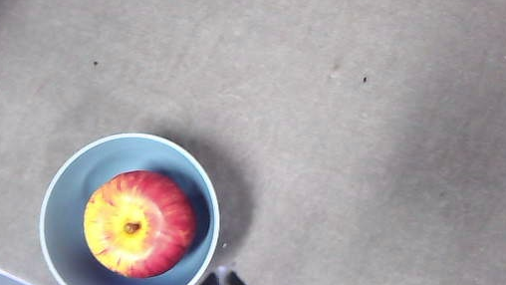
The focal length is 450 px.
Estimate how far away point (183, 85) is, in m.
0.366
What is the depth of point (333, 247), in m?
0.339
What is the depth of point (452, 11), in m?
0.355
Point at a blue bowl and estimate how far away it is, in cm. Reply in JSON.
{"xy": [91, 283], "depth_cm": 31.1}
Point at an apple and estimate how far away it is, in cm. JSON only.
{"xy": [139, 220], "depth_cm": 29.0}
